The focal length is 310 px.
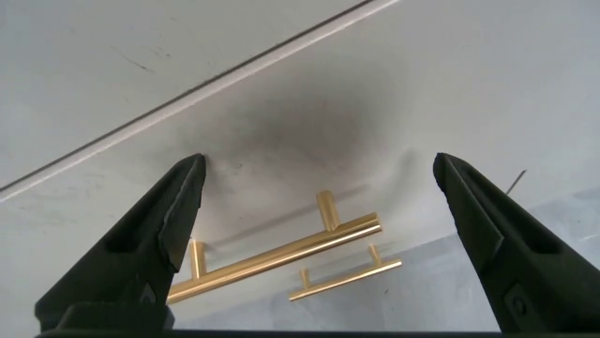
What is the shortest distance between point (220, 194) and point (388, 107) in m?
0.100

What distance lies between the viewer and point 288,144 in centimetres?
14.9

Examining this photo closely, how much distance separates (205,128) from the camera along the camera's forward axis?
129 mm

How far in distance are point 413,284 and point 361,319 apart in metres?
0.114

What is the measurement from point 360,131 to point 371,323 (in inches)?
19.63

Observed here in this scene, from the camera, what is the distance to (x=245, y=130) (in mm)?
135

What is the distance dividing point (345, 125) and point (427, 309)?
19.59 inches

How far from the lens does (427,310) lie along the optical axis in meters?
0.517

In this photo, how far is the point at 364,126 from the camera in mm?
149

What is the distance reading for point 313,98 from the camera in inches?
5.01

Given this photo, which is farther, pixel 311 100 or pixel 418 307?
pixel 418 307

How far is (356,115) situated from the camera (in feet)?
0.463

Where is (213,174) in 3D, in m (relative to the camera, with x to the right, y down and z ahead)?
(-0.042, 0.003, 0.154)

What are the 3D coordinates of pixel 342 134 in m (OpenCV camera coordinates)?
(0.023, -0.016, 0.151)

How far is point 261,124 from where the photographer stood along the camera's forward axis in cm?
13.3

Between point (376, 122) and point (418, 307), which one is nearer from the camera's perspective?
point (376, 122)

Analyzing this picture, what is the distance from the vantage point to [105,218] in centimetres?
16.7

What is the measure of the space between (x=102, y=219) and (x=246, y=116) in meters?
0.107

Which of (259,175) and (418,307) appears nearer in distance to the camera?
(259,175)

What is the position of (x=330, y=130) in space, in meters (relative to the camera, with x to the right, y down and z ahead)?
(0.016, -0.018, 0.146)

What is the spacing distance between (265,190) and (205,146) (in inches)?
2.01
